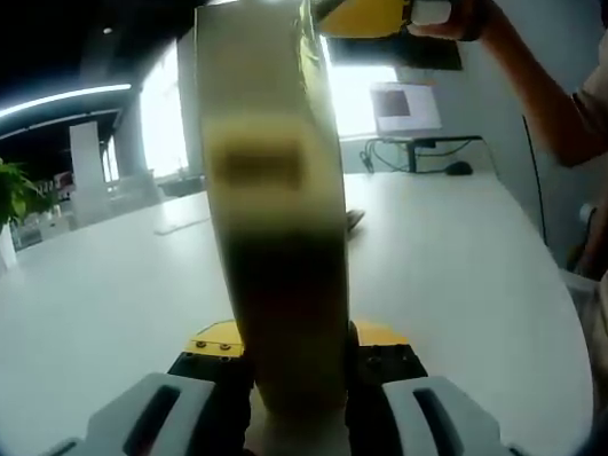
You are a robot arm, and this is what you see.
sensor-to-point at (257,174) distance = 6.5 cm
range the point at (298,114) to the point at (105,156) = 584.9 cm
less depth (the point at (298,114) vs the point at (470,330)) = The point at (298,114)
